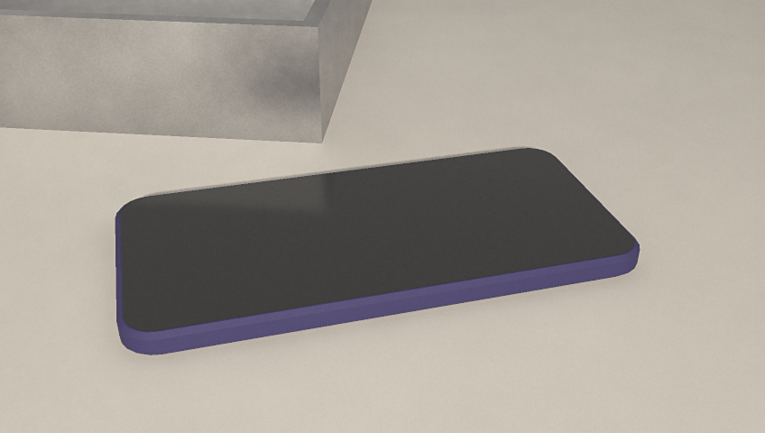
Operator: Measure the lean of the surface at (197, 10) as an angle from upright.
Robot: 90 deg
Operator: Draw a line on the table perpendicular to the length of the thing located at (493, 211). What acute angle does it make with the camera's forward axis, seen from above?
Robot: 16 deg
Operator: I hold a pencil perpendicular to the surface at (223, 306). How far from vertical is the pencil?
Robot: 0 deg
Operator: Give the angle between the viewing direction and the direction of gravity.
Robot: 58 deg
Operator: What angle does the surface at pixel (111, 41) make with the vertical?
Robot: 0 deg
